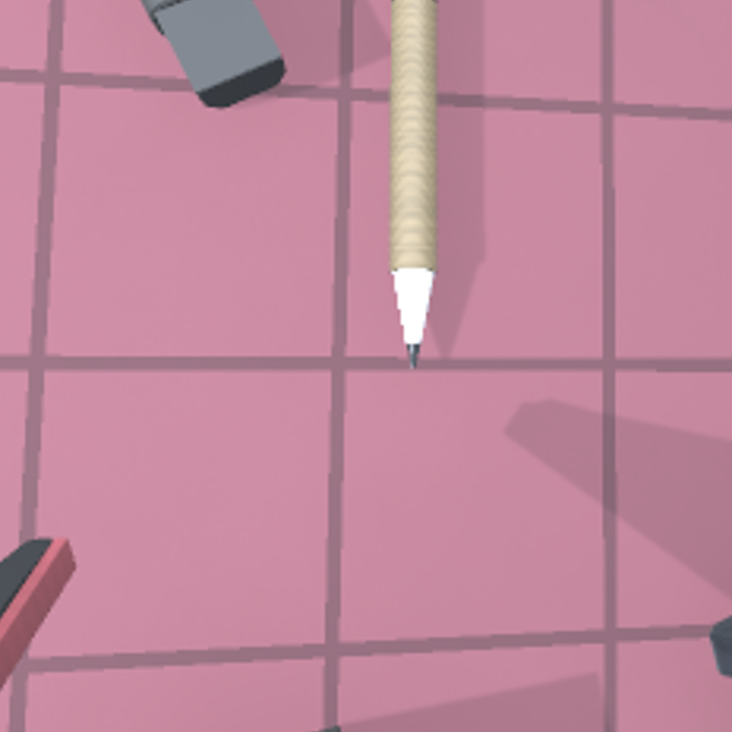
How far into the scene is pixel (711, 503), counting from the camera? 18 cm
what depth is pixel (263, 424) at 18 cm
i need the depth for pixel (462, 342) 18 cm
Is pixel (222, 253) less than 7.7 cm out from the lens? no
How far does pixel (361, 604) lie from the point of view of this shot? 18 cm
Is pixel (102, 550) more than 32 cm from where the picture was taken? no
